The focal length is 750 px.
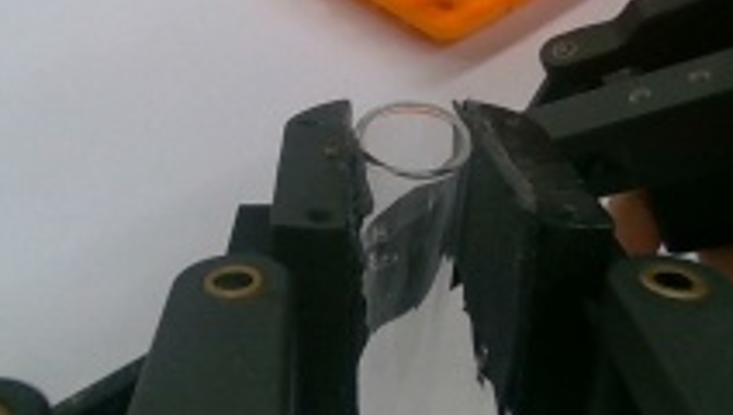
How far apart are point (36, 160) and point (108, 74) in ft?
0.199

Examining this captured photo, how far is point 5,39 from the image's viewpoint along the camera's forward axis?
0.348 metres

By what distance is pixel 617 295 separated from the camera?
7.4 cm

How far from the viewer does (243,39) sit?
1.202 feet

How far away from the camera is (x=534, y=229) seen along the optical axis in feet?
0.265

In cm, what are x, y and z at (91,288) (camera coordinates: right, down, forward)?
(-9.7, 2.8, 26.1)

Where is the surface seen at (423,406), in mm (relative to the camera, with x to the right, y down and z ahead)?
(9, 31, 121)

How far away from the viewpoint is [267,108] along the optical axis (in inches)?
13.11

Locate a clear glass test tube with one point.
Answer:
(402, 247)

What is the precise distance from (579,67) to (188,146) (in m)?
0.203

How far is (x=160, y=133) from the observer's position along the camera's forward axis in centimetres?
31.6

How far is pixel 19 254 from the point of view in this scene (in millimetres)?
267

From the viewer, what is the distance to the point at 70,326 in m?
0.251

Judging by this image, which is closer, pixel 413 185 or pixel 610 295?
pixel 610 295

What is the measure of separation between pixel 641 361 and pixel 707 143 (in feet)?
0.271

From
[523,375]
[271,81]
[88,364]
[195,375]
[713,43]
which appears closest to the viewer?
[195,375]

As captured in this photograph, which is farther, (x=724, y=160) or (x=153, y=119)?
(x=153, y=119)
